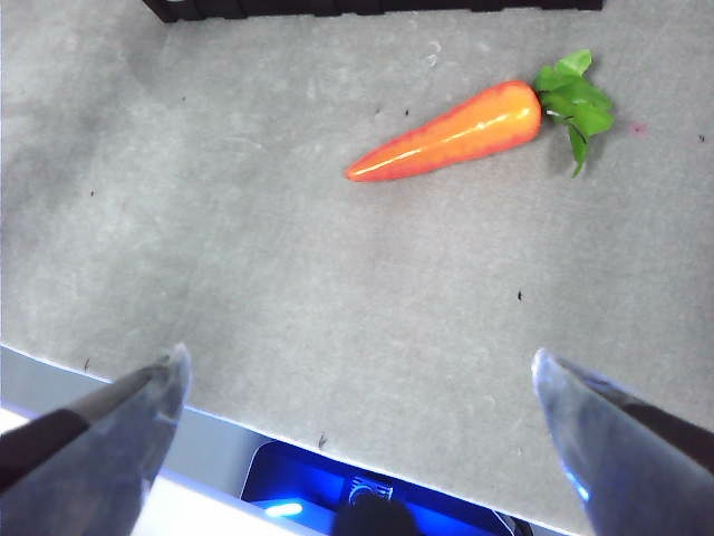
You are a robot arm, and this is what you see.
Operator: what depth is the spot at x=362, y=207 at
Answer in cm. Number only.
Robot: 37.9
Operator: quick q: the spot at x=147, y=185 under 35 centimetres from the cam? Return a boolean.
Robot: False
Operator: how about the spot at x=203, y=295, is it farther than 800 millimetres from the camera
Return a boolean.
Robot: False
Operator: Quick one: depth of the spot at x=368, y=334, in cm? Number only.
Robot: 35.0
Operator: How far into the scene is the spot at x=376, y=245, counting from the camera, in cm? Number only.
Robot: 36.7
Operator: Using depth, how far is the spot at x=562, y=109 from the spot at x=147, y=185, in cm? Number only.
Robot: 34.5
